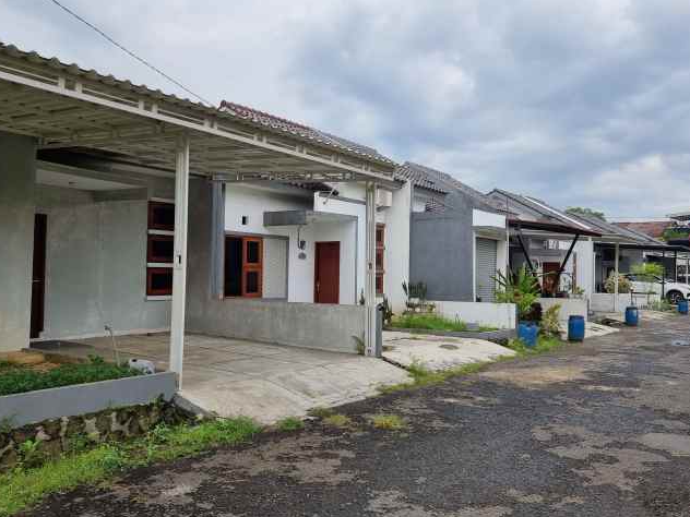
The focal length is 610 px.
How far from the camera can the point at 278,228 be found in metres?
14.5

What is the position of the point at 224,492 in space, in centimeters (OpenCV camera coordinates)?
(-100, 194, 510)

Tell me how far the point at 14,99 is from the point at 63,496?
14.0 feet

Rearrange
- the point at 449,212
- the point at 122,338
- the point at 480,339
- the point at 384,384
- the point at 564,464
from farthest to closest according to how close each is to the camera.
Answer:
1. the point at 449,212
2. the point at 480,339
3. the point at 122,338
4. the point at 384,384
5. the point at 564,464

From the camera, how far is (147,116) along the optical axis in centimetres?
669

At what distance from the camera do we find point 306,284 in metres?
15.6

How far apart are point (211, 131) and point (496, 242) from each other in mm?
14489

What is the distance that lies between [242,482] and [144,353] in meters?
5.08

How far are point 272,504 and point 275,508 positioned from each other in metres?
0.09

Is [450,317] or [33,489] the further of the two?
[450,317]

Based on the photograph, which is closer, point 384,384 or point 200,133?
point 200,133

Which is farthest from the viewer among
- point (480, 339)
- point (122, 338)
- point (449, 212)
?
point (449, 212)

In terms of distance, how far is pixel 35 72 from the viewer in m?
5.67

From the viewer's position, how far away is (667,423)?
759 centimetres

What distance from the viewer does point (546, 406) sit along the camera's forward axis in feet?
27.9

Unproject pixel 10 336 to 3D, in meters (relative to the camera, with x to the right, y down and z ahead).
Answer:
(-4.81, 1.12, 8.94)

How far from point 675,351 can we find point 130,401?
13.1 meters

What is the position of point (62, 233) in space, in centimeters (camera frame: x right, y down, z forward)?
(-504, -44, 1107)

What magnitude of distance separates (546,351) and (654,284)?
2251 cm

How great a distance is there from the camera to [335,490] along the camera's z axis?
5.16 m

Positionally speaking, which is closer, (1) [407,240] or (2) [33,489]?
(2) [33,489]

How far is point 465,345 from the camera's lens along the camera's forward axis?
1355cm

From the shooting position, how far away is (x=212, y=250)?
12794 millimetres
